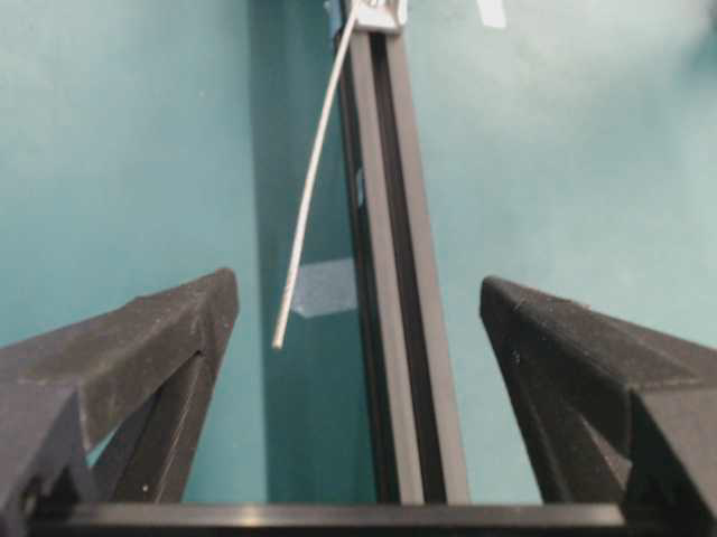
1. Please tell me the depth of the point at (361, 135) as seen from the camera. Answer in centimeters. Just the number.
21.9
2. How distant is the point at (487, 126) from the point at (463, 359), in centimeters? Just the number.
9.9
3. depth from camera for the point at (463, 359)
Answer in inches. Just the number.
9.4
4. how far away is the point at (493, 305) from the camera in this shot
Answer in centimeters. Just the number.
16.1
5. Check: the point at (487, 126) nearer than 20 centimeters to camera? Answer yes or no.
No.
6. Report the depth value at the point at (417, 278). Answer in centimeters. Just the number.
20.4
